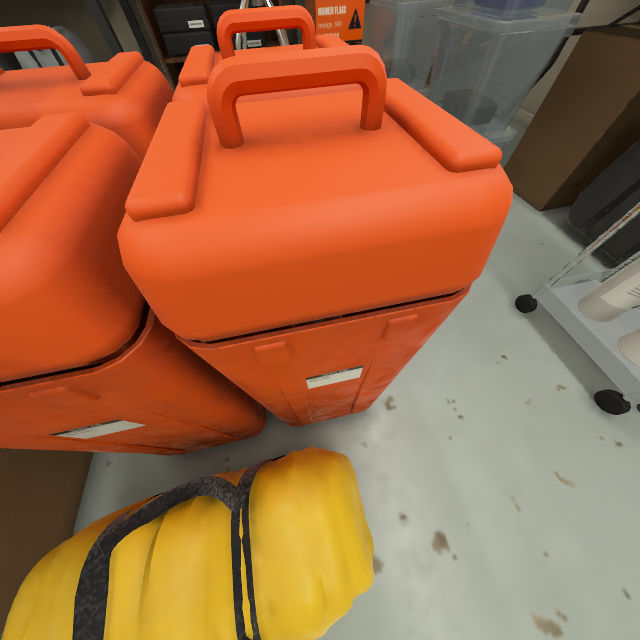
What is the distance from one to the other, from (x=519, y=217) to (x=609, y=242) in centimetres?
31.3

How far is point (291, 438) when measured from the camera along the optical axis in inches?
23.57

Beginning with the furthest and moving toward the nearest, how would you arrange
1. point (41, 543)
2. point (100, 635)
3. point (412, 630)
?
point (41, 543) > point (412, 630) > point (100, 635)

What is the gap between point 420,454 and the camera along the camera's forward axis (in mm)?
571

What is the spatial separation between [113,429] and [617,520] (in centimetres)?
95.8

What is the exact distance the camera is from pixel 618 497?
515mm

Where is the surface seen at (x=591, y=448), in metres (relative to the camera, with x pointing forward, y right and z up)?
(0.567, 0.659, -0.312)

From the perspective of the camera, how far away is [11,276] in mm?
125

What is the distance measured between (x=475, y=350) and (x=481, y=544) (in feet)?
1.506

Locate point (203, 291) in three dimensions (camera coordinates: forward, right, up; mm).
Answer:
(140, -70, 17)

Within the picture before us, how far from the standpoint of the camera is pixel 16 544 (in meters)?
0.418

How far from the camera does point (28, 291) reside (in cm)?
13.0

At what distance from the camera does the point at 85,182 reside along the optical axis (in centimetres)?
17.4

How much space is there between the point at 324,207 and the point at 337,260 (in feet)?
0.100

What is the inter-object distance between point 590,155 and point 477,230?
130.9cm

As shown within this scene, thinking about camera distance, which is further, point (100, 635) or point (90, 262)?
point (100, 635)

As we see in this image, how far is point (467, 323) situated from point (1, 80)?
1065mm

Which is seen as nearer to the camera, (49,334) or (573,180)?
(49,334)

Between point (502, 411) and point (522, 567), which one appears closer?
point (522, 567)

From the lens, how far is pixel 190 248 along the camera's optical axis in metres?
0.125

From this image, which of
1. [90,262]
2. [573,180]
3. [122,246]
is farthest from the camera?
[573,180]

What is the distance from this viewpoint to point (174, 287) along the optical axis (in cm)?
13.4

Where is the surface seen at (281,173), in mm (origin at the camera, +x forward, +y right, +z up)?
(152, -25, 95)
